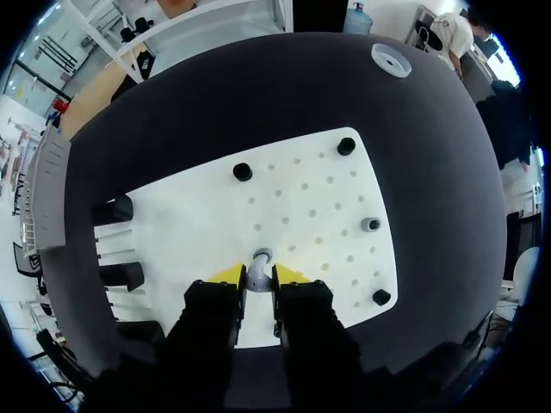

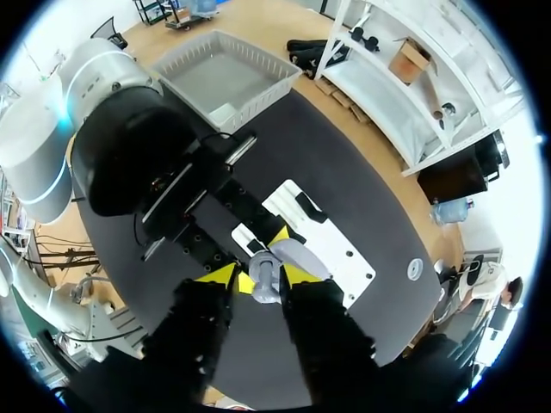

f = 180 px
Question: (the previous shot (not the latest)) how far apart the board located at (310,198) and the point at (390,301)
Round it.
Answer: 11 centimeters

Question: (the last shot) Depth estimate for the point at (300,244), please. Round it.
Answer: 11 centimeters

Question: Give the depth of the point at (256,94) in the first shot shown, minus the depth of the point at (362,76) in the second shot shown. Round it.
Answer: -106 centimeters

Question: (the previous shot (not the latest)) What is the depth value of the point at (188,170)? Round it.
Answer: 14 centimeters

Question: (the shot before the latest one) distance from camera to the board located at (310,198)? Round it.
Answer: 13 centimeters

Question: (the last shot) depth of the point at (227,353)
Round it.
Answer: 29 centimeters

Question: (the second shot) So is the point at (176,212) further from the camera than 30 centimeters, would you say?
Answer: No

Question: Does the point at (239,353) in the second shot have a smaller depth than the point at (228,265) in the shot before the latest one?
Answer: No

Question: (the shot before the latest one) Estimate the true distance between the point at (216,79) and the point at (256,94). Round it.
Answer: 5 centimeters

